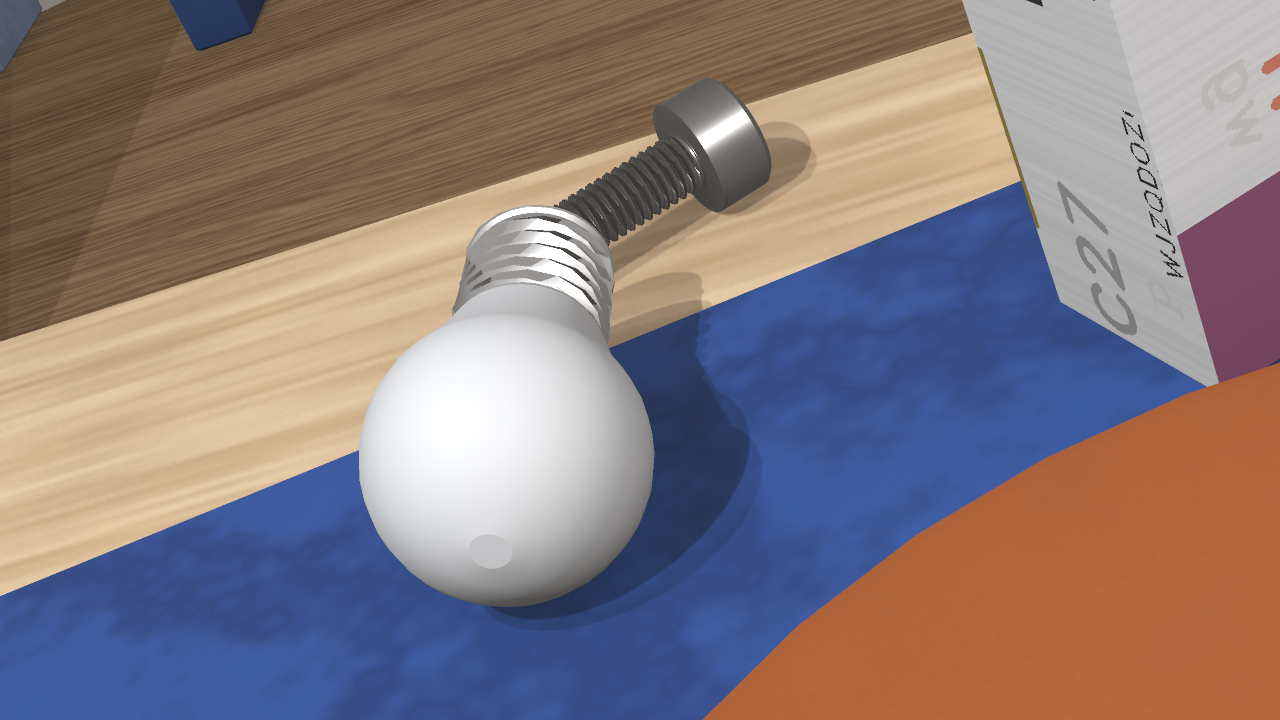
Query: At what distance from the camera does the bolt at column 683, row 161 appear?
Result: 404 millimetres
Query: At what distance from the camera does the bulb at column 512, row 424 appear?
Result: 307 millimetres
Query: At what distance from the camera does pixel column 909, row 7 appear?
Result: 1878 millimetres
Query: At what distance from the camera does pixel column 285, row 602 appear?
Result: 360 millimetres
Query: At what distance from the camera does pixel column 1250, row 509 appear?
Result: 269 millimetres
